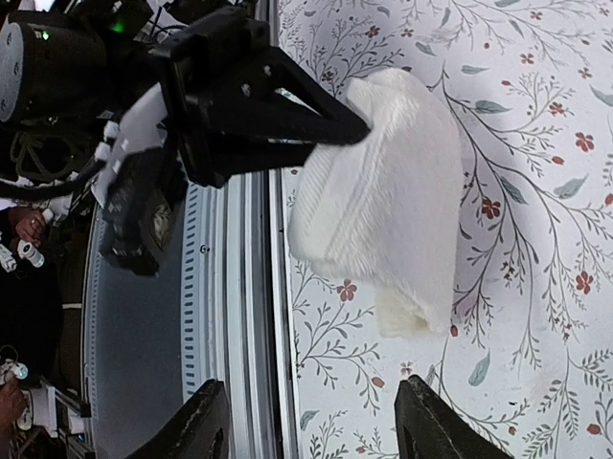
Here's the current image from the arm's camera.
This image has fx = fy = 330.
The nearer to the camera, of the surface at (531,445) and the surface at (292,349), is the surface at (531,445).
In the real scene, the surface at (279,281) and the surface at (467,162) are separated by 8.4 in, point to point.
The estimated distance from the surface at (372,428) to the surface at (292,349) is 4.0 in.
As for the surface at (250,112) and the surface at (467,162), the farther away is the surface at (467,162).
The extra depth of the surface at (279,281) over the surface at (372,428) is 4.5 in.
The photo places the surface at (67,37) at a depth of 4.9 in.
